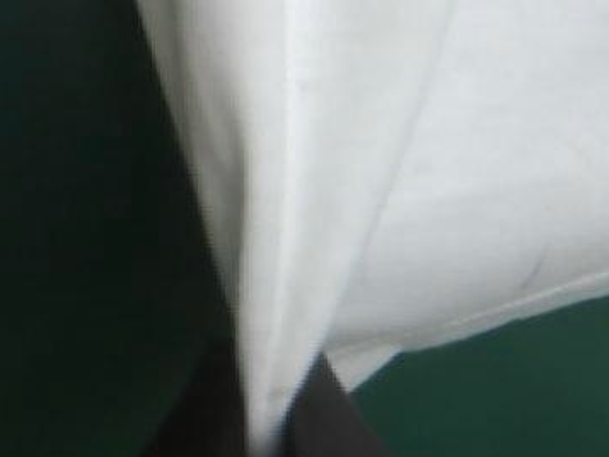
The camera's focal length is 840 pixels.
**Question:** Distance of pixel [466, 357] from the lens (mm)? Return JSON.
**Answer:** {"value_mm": 204}

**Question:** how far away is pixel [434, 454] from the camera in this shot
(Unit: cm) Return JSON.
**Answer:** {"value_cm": 21.0}

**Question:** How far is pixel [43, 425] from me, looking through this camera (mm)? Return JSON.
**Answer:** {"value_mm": 178}

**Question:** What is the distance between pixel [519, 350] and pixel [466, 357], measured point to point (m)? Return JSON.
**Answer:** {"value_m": 0.014}

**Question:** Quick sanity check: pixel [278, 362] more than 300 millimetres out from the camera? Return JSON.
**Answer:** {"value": false}

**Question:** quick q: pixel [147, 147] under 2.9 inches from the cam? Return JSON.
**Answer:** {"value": false}

